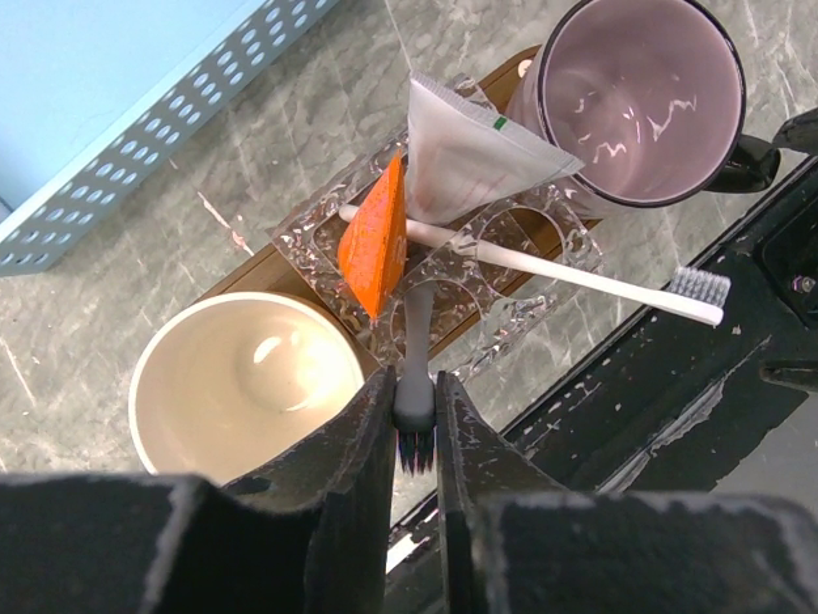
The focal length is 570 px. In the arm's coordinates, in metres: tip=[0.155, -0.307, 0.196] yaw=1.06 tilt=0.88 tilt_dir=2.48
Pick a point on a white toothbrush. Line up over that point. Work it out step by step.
White toothbrush: at (695, 293)
Where the gripper would land: (419, 384)
Error right in the picture ≈ 0.104 m
Error up in the picture ≈ 0.026 m
Picture right, in the arm's axes = (cos(yaw), sin(yaw)) = (cos(1.06), sin(1.06)) = (0.489, 0.872)
Picture up, in the arm's axes = (-sin(yaw), cos(yaw)) = (-0.872, 0.489)
Move = error right * picture right + error up * picture up = 0.104 * (0.489, 0.872) + 0.026 * (-0.872, 0.489) = (0.028, 0.103) m
Goal = tip + move = (0.155, -0.307) + (0.028, 0.103) = (0.183, -0.204) m
Length of the move = sqrt(0.028^2 + 0.103^2) = 0.107 m
Lined up before the move (within 0.02 m)? 0.107 >= 0.02, so no
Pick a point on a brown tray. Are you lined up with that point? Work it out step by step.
Brown tray: at (268, 275)
Where the gripper would land: (419, 384)
Error right in the picture ≈ -0.057 m
Error up in the picture ≈ 0.036 m
Picture right, in the arm's axes = (cos(yaw), sin(yaw)) = (cos(1.06), sin(1.06)) = (0.489, 0.872)
Picture up, in the arm's axes = (-sin(yaw), cos(yaw)) = (-0.872, 0.489)
Move = error right * picture right + error up * picture up = -0.057 * (0.489, 0.872) + 0.036 * (-0.872, 0.489) = (-0.059, -0.032) m
Goal = tip + move = (0.155, -0.307) + (-0.059, -0.032) = (0.096, -0.339) m
Length of the move = sqrt((-0.059)^2 + (-0.032)^2) = 0.067 m
Lined up (within 0.02 m)? 0.067 >= 0.02, so no
